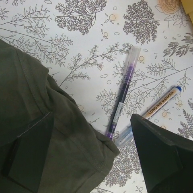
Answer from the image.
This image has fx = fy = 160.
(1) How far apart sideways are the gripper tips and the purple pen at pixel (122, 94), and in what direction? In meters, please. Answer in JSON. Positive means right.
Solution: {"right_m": 0.043}
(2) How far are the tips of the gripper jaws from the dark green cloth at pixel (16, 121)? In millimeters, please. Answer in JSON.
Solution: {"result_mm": 92}
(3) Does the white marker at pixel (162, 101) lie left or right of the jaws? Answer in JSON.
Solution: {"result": "right"}
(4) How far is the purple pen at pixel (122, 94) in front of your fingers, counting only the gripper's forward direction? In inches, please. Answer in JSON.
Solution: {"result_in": 2.6}
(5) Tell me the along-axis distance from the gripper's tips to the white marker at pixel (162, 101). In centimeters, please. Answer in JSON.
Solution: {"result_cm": 6.9}
